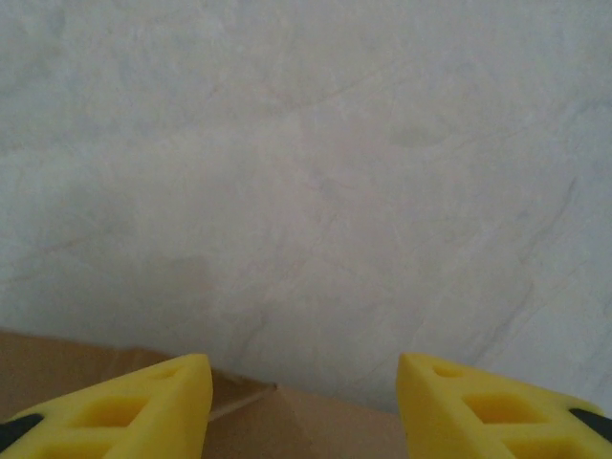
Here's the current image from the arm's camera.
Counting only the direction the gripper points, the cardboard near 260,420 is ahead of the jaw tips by 2 inches.
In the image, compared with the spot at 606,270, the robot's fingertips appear lower.
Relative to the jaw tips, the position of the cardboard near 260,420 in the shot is lower.
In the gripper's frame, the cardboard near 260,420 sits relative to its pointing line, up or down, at 3 inches down.
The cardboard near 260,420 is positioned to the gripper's left.
